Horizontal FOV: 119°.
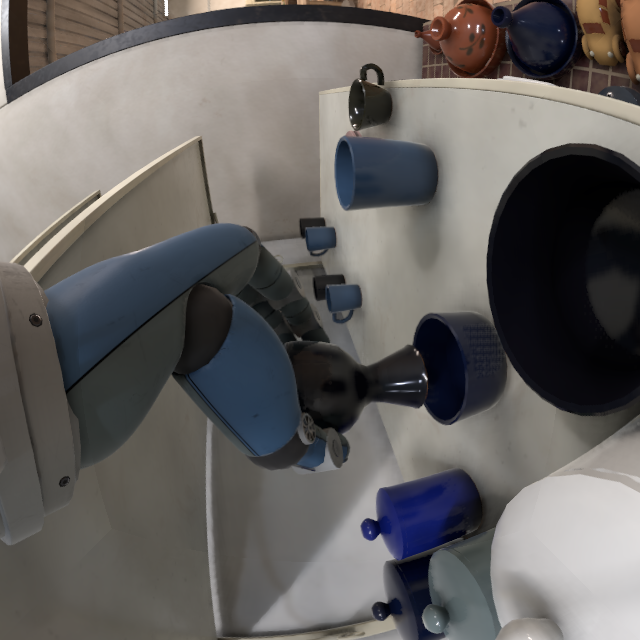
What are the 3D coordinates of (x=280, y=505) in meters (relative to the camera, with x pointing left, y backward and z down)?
(0.077, -0.520, 0.359)

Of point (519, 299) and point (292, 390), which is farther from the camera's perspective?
point (519, 299)

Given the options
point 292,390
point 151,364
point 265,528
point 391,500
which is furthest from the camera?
point 265,528

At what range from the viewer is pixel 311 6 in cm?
73.7

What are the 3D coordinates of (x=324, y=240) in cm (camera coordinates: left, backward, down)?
(-1.3, -85.6, -22.6)

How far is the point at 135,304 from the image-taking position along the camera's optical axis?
8.1 cm

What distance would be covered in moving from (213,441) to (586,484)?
0.687m

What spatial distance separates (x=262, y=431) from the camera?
0.129 metres

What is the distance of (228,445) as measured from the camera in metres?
0.620

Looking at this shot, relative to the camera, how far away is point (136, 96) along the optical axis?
0.836 m

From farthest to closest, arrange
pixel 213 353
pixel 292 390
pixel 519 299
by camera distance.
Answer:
pixel 519 299
pixel 292 390
pixel 213 353

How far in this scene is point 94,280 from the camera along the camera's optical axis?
7.6cm

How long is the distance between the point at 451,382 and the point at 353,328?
0.491 m

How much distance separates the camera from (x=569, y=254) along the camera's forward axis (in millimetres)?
150

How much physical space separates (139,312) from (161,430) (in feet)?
1.280

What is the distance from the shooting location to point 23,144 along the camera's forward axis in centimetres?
75.8

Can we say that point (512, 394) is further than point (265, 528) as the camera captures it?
No

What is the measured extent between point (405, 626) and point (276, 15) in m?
1.602

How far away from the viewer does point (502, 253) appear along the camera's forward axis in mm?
163

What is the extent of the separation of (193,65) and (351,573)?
61.76 inches

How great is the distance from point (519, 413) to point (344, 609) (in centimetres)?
45.3

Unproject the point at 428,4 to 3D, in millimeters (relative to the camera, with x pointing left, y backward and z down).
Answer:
(-814, -1330, -2366)

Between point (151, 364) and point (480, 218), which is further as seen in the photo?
point (480, 218)
